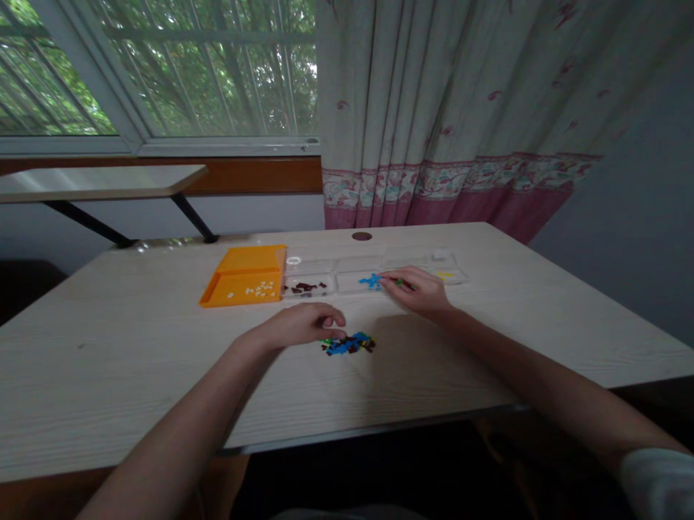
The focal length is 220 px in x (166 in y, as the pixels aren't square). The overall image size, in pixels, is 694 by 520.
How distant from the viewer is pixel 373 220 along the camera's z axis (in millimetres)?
747

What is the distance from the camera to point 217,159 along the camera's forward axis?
0.686m

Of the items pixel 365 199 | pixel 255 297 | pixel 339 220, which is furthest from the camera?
pixel 339 220

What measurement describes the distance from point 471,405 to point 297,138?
85.5 centimetres

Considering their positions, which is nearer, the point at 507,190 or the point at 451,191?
the point at 451,191

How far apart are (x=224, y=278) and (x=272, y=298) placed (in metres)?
0.124

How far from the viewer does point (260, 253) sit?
49.7 centimetres

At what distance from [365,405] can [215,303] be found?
295 millimetres

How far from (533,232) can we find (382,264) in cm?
89.0

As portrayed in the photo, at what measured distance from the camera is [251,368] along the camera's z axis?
248 millimetres

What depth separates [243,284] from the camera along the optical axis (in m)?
0.420

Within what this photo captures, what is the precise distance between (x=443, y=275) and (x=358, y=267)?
6.66 inches

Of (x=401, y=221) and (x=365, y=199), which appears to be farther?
(x=401, y=221)

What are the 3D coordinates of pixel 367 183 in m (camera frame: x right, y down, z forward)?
(0.060, -0.292, 0.632)

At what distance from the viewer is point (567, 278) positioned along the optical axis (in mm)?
427

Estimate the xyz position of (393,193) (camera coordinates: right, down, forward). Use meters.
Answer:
(0.144, -0.278, 0.689)

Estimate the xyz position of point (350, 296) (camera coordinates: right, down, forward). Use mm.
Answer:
(6, 86, 397)

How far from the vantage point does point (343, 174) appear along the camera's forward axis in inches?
25.96

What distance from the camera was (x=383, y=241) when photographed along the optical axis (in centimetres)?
55.0

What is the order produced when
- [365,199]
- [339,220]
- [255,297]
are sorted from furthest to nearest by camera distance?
1. [339,220]
2. [365,199]
3. [255,297]

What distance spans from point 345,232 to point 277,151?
1.369 ft

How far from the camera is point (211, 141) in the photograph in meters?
0.655

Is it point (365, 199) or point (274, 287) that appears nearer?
point (274, 287)
